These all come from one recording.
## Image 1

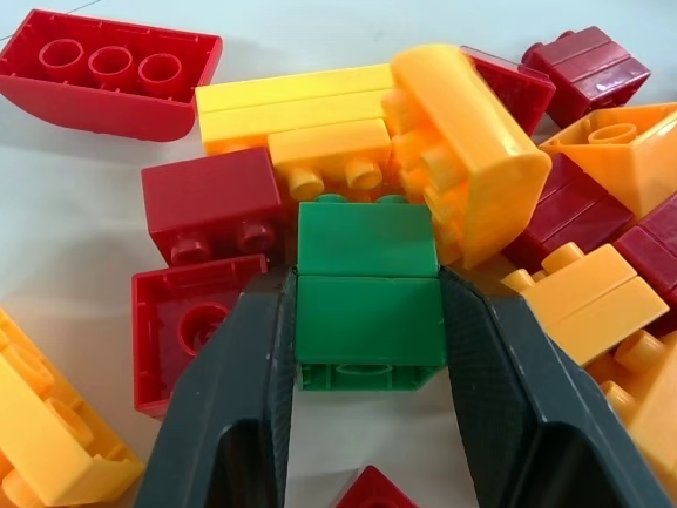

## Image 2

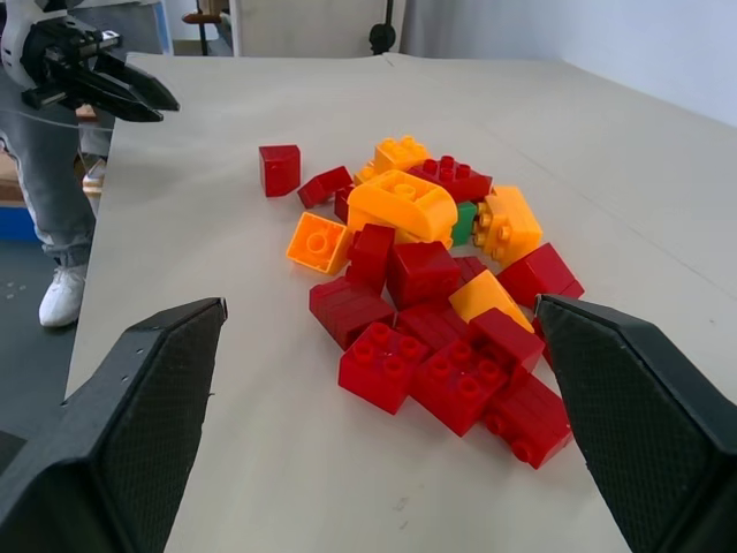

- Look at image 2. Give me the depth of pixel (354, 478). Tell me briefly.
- Depth: 18.1 cm.
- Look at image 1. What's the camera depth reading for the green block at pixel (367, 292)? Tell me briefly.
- 9.3 cm.
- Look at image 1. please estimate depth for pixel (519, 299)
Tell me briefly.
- 7.4 cm, roughly.
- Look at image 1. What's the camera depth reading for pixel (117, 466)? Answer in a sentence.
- The camera is 8.7 cm from pixel (117, 466).
